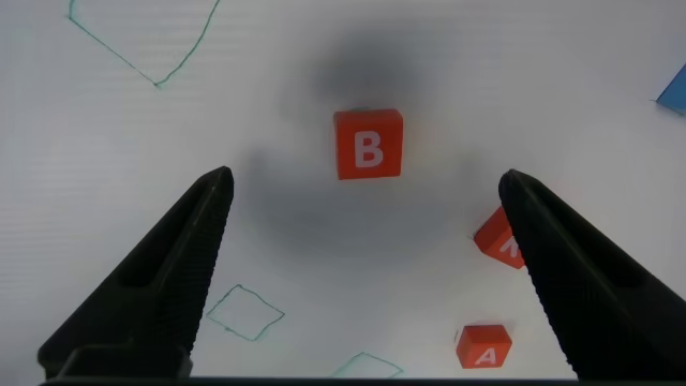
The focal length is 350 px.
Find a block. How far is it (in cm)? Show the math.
Location: (368, 129)
Endpoints: (368, 111), (371, 177)
Span in the image = sqrt((371 - 368)^2 + (177 - 111)^2) = 66 px
True span ≈ 3.1 cm
Distance = focal length * true span / span in the image = 350 * 3.1 / 66 = 16.4 cm
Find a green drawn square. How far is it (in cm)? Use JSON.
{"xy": [220, 312], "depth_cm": 22.4}
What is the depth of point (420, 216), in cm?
19.9
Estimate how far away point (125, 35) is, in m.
0.142
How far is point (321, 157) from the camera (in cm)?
17.5
